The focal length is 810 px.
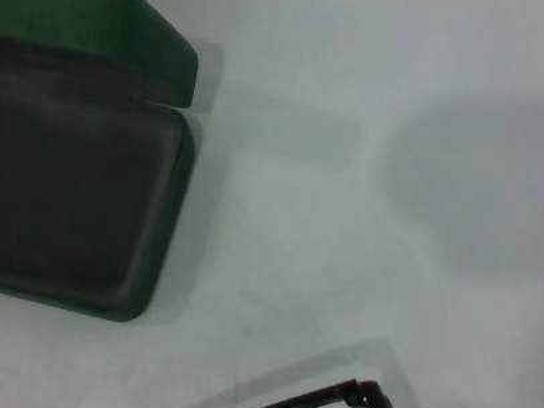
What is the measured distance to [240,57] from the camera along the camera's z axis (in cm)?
28.1

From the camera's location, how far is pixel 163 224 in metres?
0.253

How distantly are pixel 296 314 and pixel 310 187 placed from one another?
0.135ft

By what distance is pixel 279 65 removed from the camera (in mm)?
278

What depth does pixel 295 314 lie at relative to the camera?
24.8cm

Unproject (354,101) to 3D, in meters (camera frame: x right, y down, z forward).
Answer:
(0.027, -0.033, 0.269)

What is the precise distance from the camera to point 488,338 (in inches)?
9.46

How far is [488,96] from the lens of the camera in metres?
0.264

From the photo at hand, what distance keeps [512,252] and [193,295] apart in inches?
3.88

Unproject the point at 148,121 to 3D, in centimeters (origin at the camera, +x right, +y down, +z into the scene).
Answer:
(-3.8, -2.5, 25.4)

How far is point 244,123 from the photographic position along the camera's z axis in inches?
10.76

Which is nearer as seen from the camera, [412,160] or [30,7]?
[30,7]

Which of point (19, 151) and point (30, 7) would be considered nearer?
point (30, 7)

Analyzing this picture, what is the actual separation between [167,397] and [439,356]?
0.270ft

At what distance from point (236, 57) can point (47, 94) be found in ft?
0.212

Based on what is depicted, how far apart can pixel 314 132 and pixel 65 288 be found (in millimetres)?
93

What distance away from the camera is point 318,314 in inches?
9.73

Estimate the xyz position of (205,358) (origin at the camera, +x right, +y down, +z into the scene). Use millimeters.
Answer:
(-20, 47, 246)

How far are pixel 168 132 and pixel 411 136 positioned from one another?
77 millimetres

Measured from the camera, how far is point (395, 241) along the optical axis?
0.252 m
